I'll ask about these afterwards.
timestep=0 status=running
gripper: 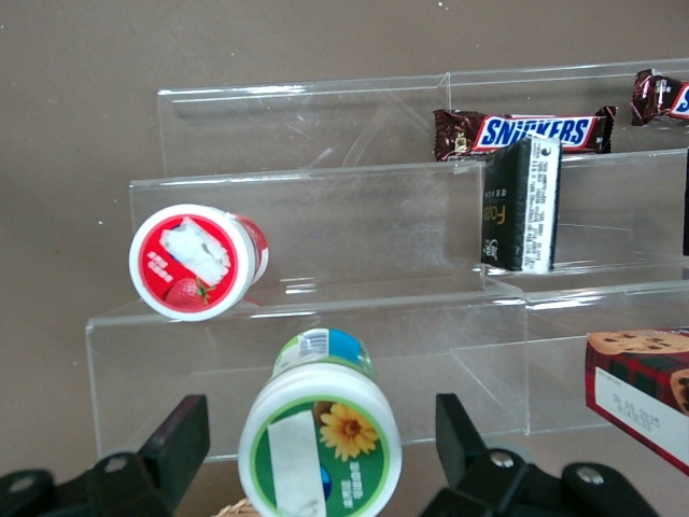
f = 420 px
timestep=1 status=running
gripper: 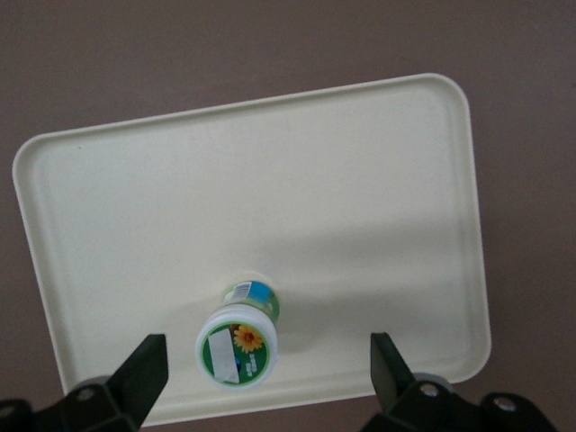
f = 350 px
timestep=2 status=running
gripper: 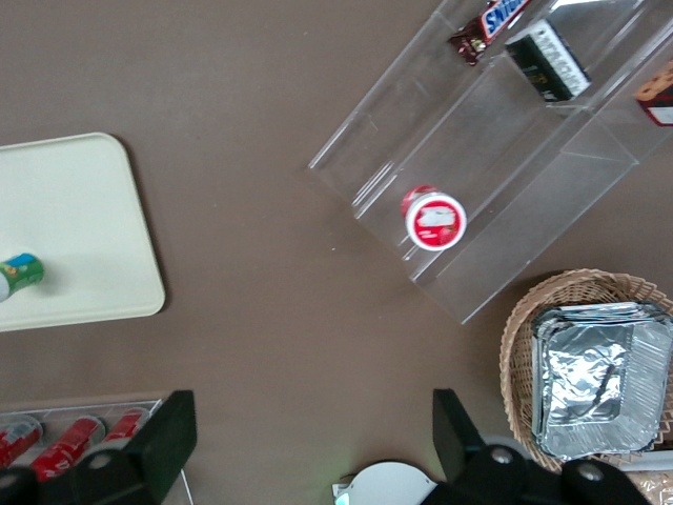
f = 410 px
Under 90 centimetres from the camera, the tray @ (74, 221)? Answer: yes
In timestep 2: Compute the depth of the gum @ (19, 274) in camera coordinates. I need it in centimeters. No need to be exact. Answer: The gum @ (19, 274) has a depth from the camera of 56 centimetres.
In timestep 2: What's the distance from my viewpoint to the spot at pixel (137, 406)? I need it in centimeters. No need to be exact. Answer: The camera sees the spot at pixel (137, 406) at a depth of 66 centimetres.
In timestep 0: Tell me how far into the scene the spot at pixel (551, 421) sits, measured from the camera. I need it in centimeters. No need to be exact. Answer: The z-distance from the camera to the spot at pixel (551, 421) is 23 centimetres.
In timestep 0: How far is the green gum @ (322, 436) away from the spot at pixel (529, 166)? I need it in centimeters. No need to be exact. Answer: Taking depth into account, the green gum @ (322, 436) and the spot at pixel (529, 166) are 18 centimetres apart.
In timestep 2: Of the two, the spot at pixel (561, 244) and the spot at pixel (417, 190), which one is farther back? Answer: From the camera's viewpoint, the farther of the spot at pixel (561, 244) and the spot at pixel (417, 190) is the spot at pixel (561, 244).
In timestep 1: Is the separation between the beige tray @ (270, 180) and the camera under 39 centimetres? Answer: yes
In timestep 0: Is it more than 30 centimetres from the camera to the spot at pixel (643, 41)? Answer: yes
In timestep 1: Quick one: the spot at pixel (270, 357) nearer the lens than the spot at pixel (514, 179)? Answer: yes
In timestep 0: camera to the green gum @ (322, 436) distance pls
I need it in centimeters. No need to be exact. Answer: The depth of the green gum @ (322, 436) is 13 centimetres.
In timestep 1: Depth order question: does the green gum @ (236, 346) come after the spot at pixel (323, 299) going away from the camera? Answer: no
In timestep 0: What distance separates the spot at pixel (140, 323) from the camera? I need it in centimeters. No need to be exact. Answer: The depth at the spot at pixel (140, 323) is 21 centimetres.
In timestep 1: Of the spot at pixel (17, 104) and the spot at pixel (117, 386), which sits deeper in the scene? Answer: Measured from the camera, the farther of the spot at pixel (17, 104) and the spot at pixel (117, 386) is the spot at pixel (17, 104).
